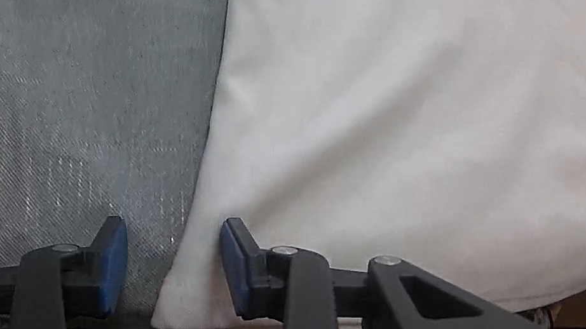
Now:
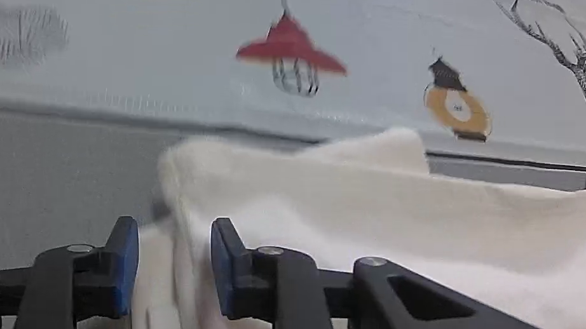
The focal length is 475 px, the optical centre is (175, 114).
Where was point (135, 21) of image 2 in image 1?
out of view
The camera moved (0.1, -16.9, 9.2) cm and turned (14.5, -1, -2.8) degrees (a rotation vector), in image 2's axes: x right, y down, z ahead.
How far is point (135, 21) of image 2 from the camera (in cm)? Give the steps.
Same point in image 1: out of view, so can't triangulate
Depth ≈ 30.4 cm
